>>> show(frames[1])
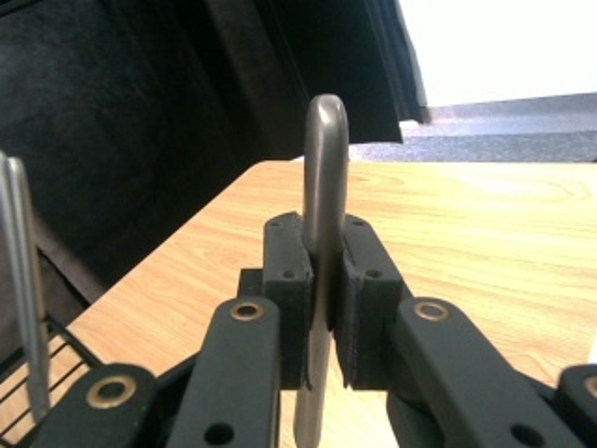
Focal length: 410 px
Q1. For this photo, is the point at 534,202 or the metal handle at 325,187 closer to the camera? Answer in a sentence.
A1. Out of the point at 534,202 and the metal handle at 325,187, closest to the camera is the metal handle at 325,187.

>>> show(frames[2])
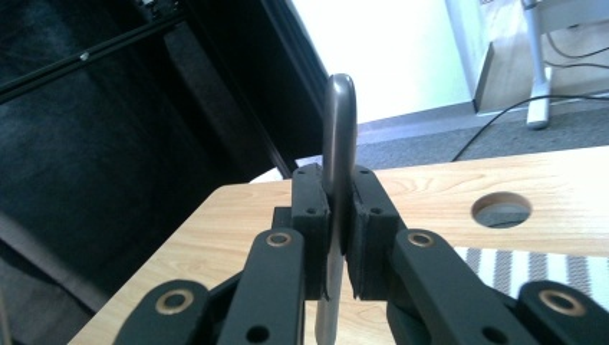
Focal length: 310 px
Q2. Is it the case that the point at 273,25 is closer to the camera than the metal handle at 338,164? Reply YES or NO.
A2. NO.

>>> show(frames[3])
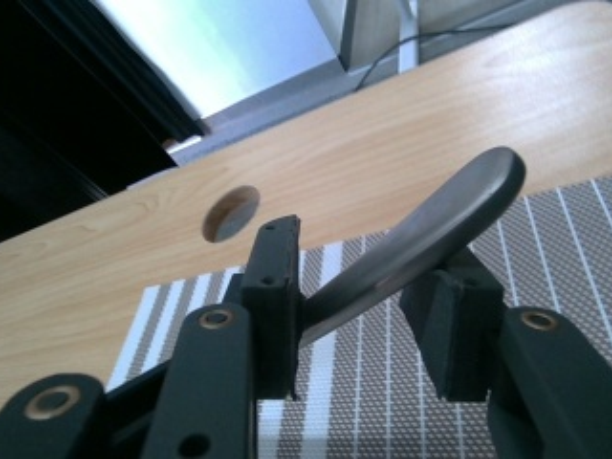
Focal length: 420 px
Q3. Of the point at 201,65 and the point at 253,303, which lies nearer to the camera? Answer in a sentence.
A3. Of the point at 201,65 and the point at 253,303, nearest the camera position is the point at 253,303.

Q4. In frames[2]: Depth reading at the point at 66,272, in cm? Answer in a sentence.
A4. By my estimate, the point at 66,272 is 107.0 centimetres from the camera.

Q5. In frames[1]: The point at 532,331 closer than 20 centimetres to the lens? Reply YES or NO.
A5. NO.

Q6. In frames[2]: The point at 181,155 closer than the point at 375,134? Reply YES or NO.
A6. YES.

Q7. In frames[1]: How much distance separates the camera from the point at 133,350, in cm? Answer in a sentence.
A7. The range from the camera to the point at 133,350 is 40.2 centimetres.

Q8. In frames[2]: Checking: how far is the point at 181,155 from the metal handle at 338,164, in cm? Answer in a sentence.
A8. The segment joining the point at 181,155 and the metal handle at 338,164 has a length of 142.2 centimetres.

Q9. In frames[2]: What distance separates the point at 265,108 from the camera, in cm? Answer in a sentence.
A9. Seen from the camera, the point at 265,108 lies at a depth of 153.3 centimetres.

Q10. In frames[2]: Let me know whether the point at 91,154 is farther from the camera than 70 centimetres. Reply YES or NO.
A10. YES.

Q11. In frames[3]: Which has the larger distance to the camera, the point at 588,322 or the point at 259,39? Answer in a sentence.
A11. For the point at 588,322 versus the point at 259,39, the deeper object is the point at 259,39.

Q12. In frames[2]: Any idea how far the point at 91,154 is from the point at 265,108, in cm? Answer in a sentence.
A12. A straight line from the point at 91,154 to the point at 265,108 would be 75.2 centimetres long.

